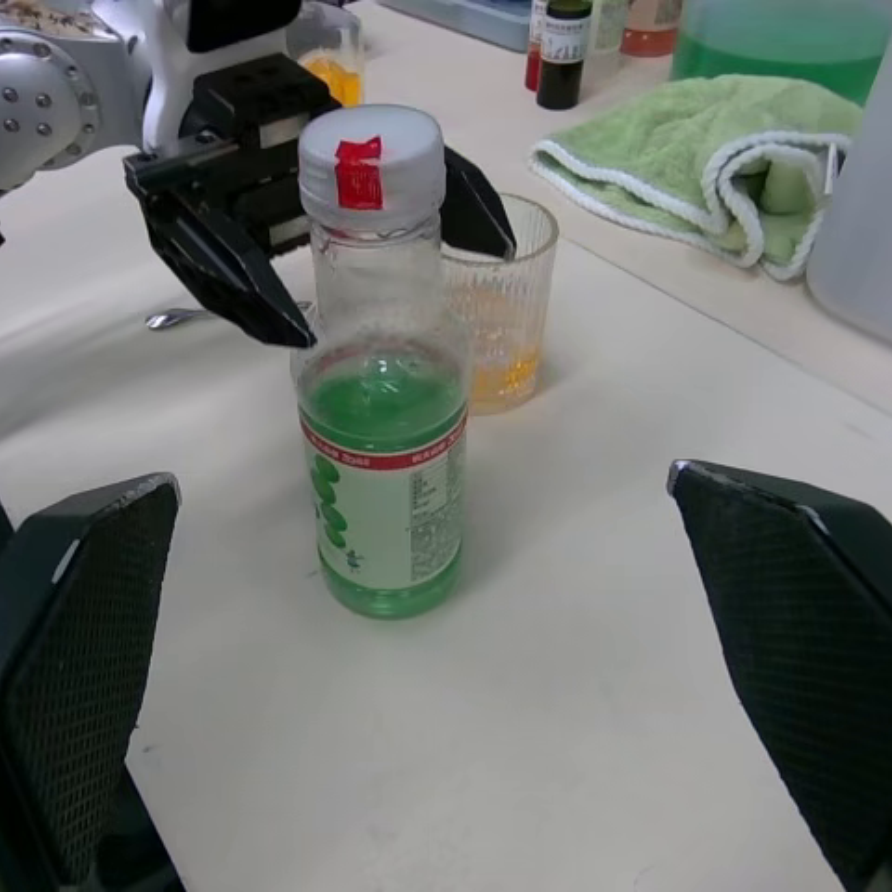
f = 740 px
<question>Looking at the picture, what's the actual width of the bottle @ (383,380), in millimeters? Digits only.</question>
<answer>58</answer>
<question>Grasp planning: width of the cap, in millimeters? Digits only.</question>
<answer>39</answer>
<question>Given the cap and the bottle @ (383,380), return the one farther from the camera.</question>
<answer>bottle</answer>
